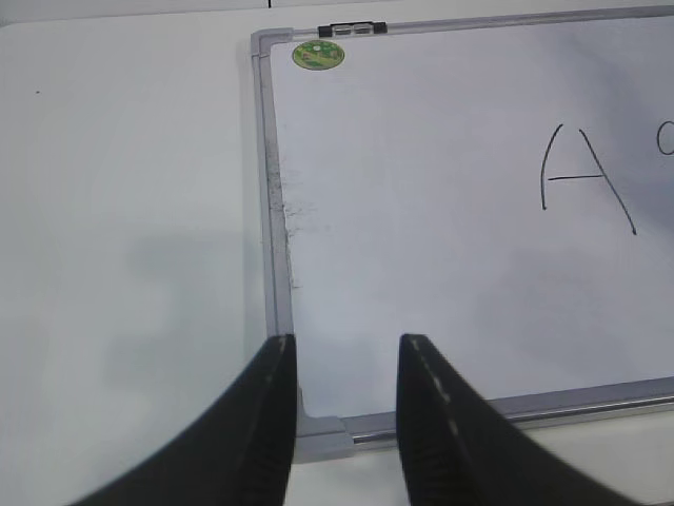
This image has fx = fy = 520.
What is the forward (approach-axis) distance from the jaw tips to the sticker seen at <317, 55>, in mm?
442 mm.
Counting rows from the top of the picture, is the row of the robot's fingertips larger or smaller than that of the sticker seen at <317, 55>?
The row number is larger for the robot's fingertips.
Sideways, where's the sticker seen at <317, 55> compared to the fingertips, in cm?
From here, 2.5 cm to the left.
